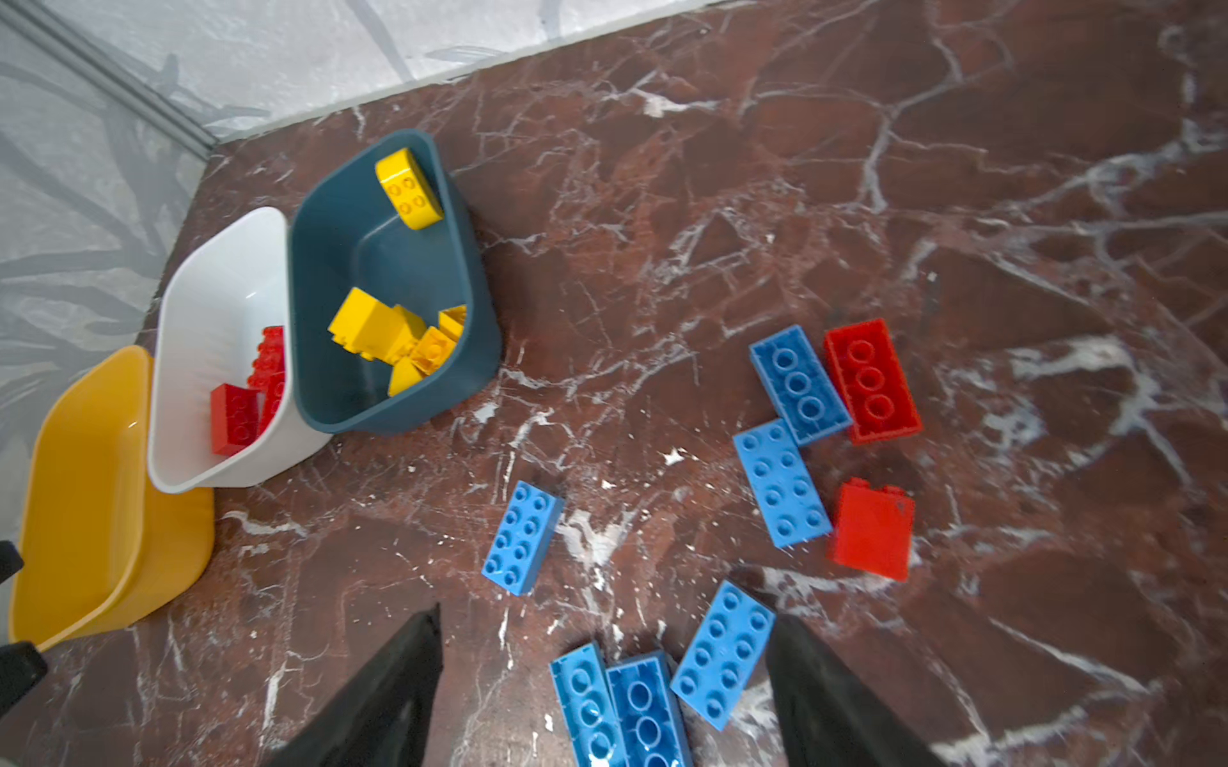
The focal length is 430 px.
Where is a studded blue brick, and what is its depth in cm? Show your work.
Pixel: (799, 387)
Edge pixels: (774, 335), (824, 436)
Apparent span = √((824 − 774)² + (436 − 335)²) = 113 px
Physical span ≈ 6.5 cm
Depth = focal length × physical span ÷ apparent span = 430 × 6.5 ÷ 113 = 24.7 cm
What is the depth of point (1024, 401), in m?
0.240
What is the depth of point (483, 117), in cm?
45.8
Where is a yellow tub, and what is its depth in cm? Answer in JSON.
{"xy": [117, 541], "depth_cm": 44.9}
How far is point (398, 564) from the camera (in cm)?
34.0
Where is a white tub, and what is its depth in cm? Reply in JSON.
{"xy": [228, 296], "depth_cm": 47.7}
